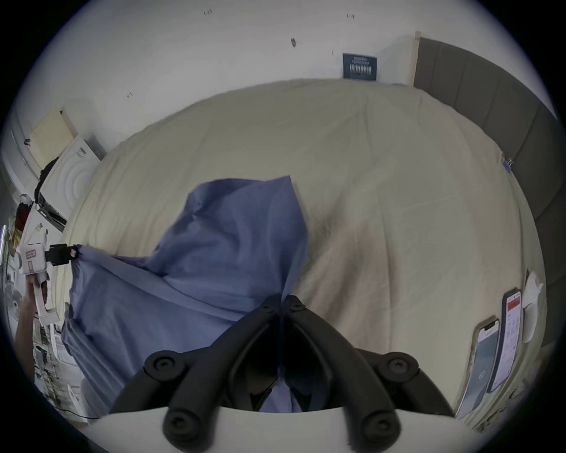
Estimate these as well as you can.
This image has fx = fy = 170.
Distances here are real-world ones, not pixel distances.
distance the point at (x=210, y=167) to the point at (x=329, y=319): 11 inches
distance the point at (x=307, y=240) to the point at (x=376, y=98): 18 inches
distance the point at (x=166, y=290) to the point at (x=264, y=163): 9 inches
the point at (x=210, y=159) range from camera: 10 inches
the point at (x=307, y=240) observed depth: 7 inches
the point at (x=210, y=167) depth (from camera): 10 inches
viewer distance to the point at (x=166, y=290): 6 inches
